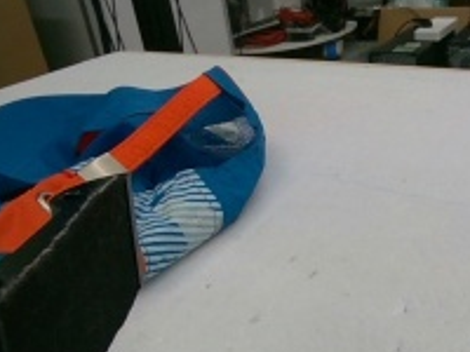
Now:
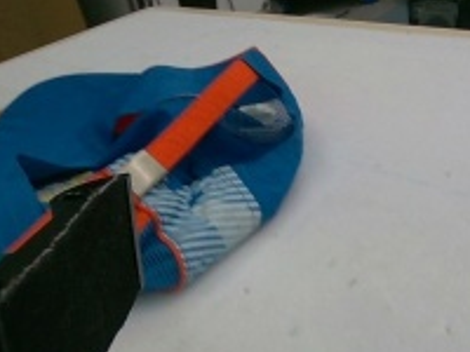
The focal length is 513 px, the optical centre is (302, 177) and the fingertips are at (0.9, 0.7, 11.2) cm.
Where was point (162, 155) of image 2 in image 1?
[126, 158]
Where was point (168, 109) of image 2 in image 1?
[131, 121]
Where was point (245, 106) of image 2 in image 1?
[210, 125]
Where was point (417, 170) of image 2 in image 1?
[375, 177]
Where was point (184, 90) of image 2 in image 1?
[148, 107]
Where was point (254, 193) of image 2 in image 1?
[216, 194]
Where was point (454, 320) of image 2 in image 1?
[411, 301]
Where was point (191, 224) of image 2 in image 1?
[152, 221]
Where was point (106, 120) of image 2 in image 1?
[70, 139]
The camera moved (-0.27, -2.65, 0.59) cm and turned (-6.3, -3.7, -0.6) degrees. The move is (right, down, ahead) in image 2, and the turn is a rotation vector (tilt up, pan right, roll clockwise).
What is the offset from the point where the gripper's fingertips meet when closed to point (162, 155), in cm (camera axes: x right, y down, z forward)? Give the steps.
Match in image 1: (126, 158)
Lens distortion: small
Without the rotation = (126, 158) rotated by (6.3, 3.7, 0.6) degrees = (161, 100)
Parallax in y = 100 − 155 = -55 px
Pixels from centre = 100 − 177 = -77 px
Depth = (focal length × move down − pixels from centre × move ahead) ÷ parallax = (513 × (-2.65) − (-77) × 0.59) ÷ (-55) = (-1359.45 − (-45.43)) ÷ (-55) = -1314.02 ÷ (-55) = 23.9 cm
Right of the camera = (x − centre x) × depth ÷ focal length = (162 − 302) × 23.9 ÷ 513 = -6.5 cm
Down from the camera = (y − centre y) × depth ÷ focal length = (155 − 177) × 23.9 ÷ 513 = -1.0 cm
From the fingertips = (right, down, depth) − fingertips = (-6.5, -1.0, 23.9) − (0.9, 0.7, 11.2) = (-7.4, -1.7, 12.7) cm
Would the fingertips close on that exact spot? no
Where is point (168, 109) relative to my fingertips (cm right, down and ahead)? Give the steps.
Match in image 1: (131, 121)
Lens distortion: small
Without the rotation = (131, 121) rotated by (6.3, 3.7, 0.6) degrees = (165, 63)
Parallax in y = 63 − 109 = -46 px
Pixels from centre = 63 − 177 = -114 px
Depth = (focal length × move down − pixels from centre × move ahead) ÷ parallax = (513 × (-2.65) − (-114) × 0.59) ÷ (-46) = (-1359.45 − (-67.26)) ÷ (-46) = -1292.19 ÷ (-46) = 28.1 cm
Right of the camera = (x − centre x) × depth ÷ focal length = (168 − 302) × 28.1 ÷ 513 = -7.3 cm
Down from the camera = (y − centre y) × depth ÷ focal length = (109 − 177) × 28.1 ÷ 513 = -3.7 cm
From the fingertips = (right, down, depth) − fingertips = (-7.3, -3.7, 28.1) − (0.9, 0.7, 11.2) = (-8.2, -4.4, 16.9) cm
Would the fingertips close on that exact spot? no
